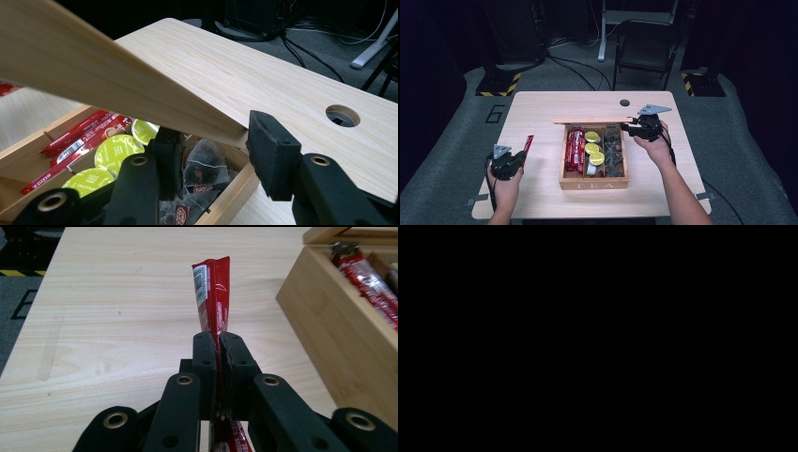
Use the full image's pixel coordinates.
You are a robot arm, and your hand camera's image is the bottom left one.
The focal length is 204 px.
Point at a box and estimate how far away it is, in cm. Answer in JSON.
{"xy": [329, 321], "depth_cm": 18.9}
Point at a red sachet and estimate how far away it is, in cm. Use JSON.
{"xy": [213, 297], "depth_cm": 11.2}
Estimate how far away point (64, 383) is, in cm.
17.0
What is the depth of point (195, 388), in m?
0.07
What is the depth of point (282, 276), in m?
0.30
